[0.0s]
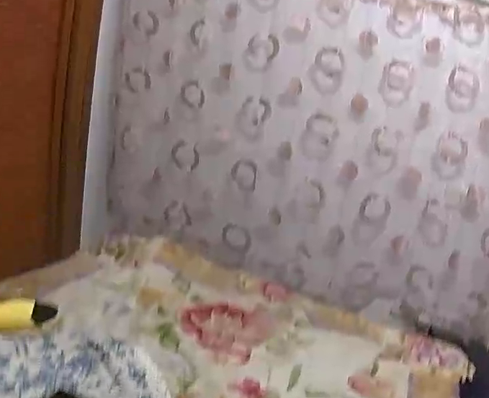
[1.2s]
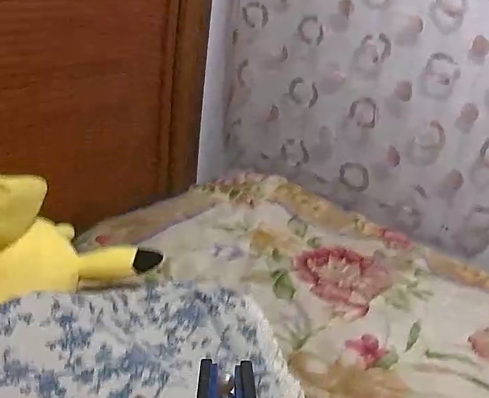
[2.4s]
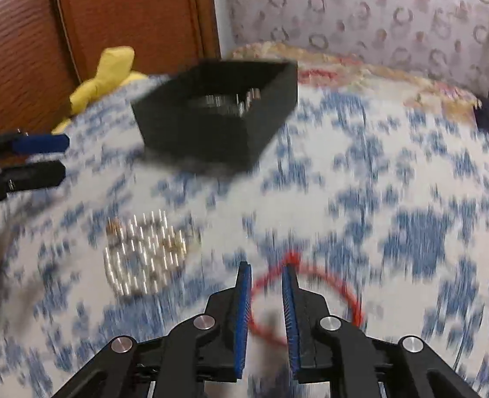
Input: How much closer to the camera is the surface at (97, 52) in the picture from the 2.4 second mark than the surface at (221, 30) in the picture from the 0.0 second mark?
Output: 1.34 m
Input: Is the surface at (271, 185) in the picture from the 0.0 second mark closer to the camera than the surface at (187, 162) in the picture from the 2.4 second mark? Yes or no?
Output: no
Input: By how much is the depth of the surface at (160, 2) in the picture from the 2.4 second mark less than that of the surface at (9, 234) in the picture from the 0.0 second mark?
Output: 0.27 m
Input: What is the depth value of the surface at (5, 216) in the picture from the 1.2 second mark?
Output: roughly 0.61 m
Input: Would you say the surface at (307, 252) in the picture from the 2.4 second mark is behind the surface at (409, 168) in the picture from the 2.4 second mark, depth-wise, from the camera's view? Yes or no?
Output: no
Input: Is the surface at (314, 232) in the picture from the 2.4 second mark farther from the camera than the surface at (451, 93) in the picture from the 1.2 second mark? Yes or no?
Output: no
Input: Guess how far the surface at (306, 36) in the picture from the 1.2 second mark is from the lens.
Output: roughly 1.98 m
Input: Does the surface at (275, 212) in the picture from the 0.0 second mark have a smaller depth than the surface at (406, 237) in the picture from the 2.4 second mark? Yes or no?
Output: no
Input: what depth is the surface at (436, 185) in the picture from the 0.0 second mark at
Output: roughly 1.96 m
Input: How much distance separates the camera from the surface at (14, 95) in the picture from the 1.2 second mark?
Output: roughly 0.84 m
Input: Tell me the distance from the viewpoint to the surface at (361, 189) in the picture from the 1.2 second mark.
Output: roughly 2.06 m
